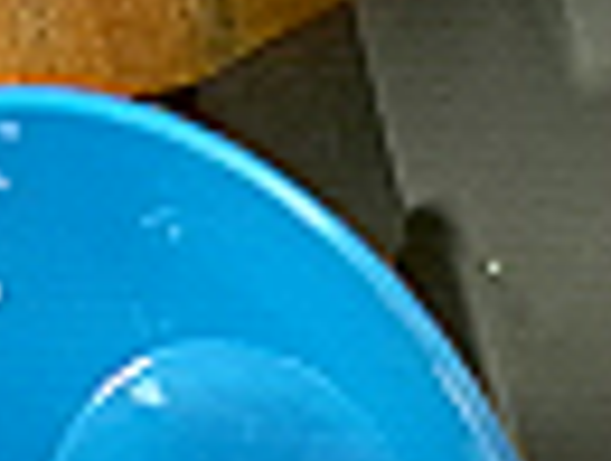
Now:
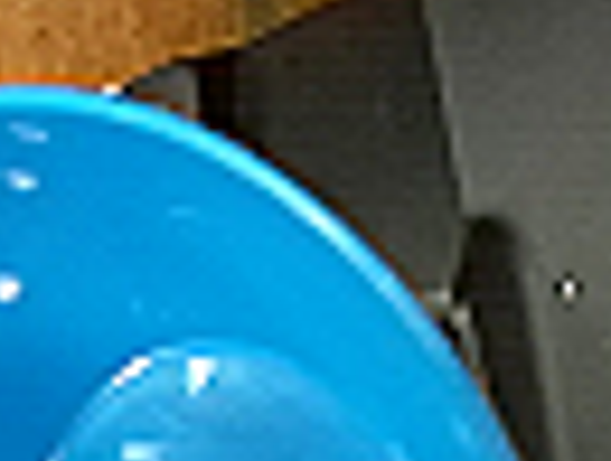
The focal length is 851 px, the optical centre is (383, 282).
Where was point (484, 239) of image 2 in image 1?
[420, 229]
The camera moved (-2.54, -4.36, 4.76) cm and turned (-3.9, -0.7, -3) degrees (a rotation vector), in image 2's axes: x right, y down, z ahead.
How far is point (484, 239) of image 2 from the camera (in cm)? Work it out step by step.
Match in image 1: (420, 229)
Lens distortion: small
Without the rotation = (420, 229) rotated by (3.9, 0.7, 3) degrees = (435, 173)
Disparity in y = 173 - 239 = -66 px
Pixels from centre = 173 - 282 = -109 px
Depth = (focal length × move down - pixels from centre × move ahead) / disparity = (851 × (-4.36) - (-109) × 4.76) / (-66) = (-3710.36 - (-518.84)) / (-66) = -3191.52 / (-66) = 48.4 cm
